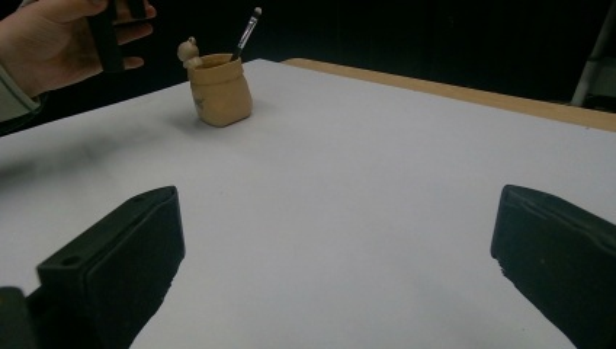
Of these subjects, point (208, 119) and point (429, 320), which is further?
point (208, 119)

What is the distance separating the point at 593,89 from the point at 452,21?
25.43 inches

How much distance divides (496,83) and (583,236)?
1891mm

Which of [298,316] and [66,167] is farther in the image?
[66,167]

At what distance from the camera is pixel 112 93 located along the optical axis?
662 millimetres

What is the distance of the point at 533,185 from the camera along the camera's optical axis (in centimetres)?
25.7

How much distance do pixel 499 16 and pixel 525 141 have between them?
1.462 meters

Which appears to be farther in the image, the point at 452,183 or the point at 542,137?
the point at 542,137

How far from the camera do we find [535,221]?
0.073 metres

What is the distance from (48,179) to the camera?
0.350 m

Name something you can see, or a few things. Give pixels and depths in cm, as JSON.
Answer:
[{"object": "brush", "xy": [247, 29], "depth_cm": 40.2}, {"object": "cup", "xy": [221, 89], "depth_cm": 39.5}]

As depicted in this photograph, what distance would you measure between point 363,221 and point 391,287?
6.1 cm

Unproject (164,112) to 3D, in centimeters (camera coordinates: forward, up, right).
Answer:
(48.5, 9.5, -22.0)

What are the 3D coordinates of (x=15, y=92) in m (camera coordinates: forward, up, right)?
(0.324, 0.085, -0.301)

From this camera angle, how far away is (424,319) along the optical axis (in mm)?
175

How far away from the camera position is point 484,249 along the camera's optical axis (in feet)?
0.688

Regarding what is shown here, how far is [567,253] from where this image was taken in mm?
66

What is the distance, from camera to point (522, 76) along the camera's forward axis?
5.218ft
